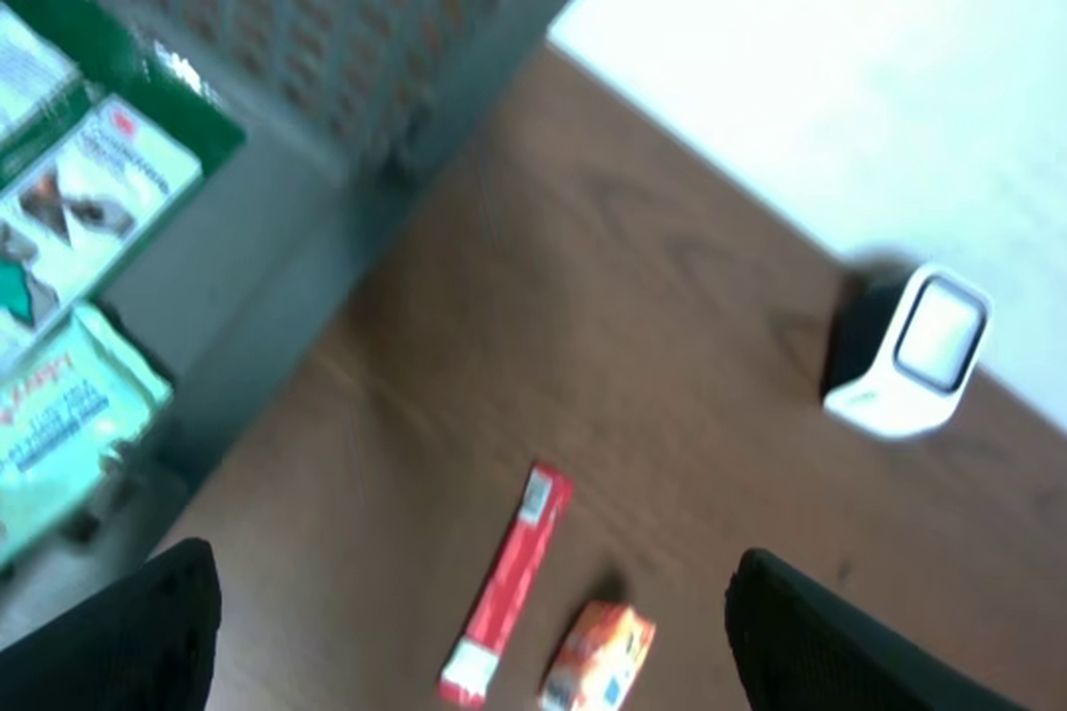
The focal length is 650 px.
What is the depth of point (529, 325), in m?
0.476
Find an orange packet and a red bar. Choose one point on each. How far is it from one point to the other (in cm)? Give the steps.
Orange packet: pixel (604, 650), depth: about 38.8 cm
Red bar: pixel (547, 494), depth: about 44.4 cm
Difference in the image plane: about 8.8 cm
Depth difference = 44.4 - 38.8 = 5.6 cm
Straight-line distance = sqrt(difference in the image plane^2 + depth difference^2) = sqrt(8.8^2 + 5.6^2) = 10.4 cm
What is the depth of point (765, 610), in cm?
8.4
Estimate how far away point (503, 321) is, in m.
0.470
